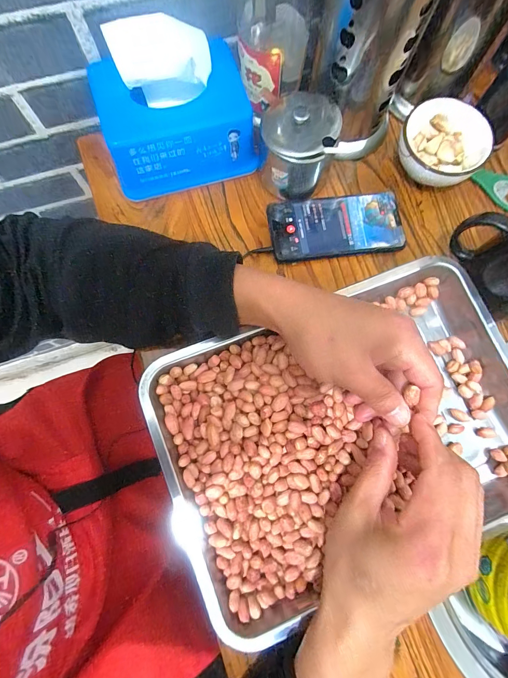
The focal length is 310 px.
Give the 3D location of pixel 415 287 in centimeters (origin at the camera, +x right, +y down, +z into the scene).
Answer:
(17.5, -5.4, 33.6)

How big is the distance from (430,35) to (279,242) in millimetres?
278

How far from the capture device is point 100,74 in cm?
32.0

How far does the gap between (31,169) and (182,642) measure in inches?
26.83

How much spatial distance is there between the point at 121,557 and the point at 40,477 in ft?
0.526

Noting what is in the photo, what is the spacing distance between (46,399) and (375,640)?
0.519 meters

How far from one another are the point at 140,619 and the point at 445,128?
0.747 m

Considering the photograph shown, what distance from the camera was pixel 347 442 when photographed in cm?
28.1

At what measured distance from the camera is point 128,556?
0.441 metres

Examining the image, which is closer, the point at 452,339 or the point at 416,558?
the point at 416,558

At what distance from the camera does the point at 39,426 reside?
1.506ft

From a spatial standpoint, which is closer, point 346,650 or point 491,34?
point 346,650

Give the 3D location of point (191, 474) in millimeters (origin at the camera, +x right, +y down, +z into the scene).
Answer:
(-56, 125, 283)

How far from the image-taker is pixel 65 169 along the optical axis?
0.437 meters

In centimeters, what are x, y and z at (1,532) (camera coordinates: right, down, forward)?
(-23.8, 18.4, 29.3)

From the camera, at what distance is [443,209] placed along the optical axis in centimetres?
38.7

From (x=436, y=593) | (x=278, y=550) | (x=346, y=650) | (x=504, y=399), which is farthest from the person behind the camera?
(x=504, y=399)

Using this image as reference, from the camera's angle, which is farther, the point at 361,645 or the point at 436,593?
the point at 361,645

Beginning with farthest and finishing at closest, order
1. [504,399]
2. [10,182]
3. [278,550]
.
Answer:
[10,182] → [504,399] → [278,550]

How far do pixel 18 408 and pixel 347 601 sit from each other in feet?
1.683

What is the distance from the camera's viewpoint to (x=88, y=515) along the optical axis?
41.9 cm

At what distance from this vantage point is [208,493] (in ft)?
0.908

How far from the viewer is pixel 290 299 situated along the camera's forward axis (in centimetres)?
23.4
